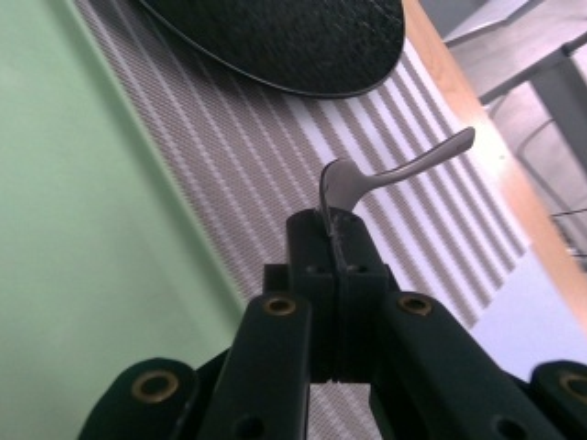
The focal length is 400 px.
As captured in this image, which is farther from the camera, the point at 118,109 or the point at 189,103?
the point at 189,103

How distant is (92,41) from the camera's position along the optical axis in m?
0.162

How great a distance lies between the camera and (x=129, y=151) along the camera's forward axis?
16.2 centimetres

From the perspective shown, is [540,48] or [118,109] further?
[540,48]

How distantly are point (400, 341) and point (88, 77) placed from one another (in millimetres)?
163

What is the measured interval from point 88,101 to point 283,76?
0.293ft

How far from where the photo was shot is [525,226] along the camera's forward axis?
0.313 meters

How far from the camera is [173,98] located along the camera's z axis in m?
0.185

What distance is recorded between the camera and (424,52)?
324 millimetres

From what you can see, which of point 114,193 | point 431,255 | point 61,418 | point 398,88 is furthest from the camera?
point 398,88

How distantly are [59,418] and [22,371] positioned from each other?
0.019 m

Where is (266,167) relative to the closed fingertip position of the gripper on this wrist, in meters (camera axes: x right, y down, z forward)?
(-0.020, -0.033, 0.088)

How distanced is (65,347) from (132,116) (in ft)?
0.295

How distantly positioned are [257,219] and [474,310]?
6.03 inches

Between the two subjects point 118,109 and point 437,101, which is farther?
point 437,101

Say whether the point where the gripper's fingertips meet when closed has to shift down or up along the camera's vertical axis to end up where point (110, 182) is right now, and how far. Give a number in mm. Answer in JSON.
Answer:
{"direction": "up", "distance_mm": 21}

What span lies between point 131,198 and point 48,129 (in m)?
0.040

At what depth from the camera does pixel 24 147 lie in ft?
0.472

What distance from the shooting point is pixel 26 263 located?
0.133 metres

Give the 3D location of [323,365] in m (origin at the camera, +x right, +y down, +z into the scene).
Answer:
(0.006, 0.030, 0.081)

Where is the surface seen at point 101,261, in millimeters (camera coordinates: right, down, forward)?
(-71, 15, 145)

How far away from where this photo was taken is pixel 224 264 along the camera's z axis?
0.159 metres

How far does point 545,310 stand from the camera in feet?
0.947

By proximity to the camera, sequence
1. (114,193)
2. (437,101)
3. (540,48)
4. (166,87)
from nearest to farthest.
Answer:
(114,193) < (166,87) < (437,101) < (540,48)

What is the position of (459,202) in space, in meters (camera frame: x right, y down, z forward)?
(0.114, -0.012, 0.275)

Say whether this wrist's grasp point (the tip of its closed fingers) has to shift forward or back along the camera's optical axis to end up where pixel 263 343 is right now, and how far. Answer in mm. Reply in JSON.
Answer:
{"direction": "back", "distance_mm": 50}

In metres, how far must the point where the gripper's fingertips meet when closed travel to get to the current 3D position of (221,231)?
0.074
